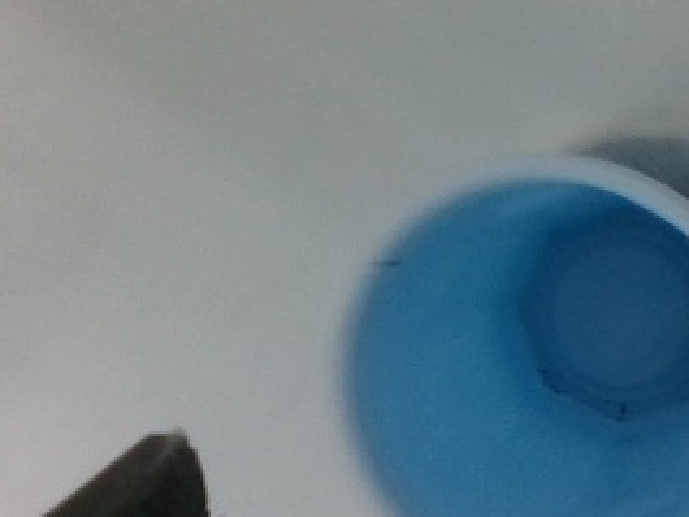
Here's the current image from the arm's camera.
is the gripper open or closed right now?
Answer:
can't tell, since only one dark tip shows at the bottom left.
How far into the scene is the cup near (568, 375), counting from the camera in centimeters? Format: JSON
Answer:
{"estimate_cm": 25.1}
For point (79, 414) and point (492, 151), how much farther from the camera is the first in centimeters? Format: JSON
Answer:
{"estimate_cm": 4.3}
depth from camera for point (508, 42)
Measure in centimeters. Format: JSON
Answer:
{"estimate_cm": 25.1}
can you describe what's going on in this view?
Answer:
a blue cup with a pale rim sits on the right side of a plain whitish surface, partly cut off by the edge of the photo, and we can see down into it. a dark tip, probably part of the gripper, pokes in at the bottom left. the picture is a bit blurry and nothing else is in view.
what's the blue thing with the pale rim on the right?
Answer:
it looks like a blue cup, seen from its open end.
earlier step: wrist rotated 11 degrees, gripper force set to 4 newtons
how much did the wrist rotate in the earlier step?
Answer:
it rotated 11 degrees.
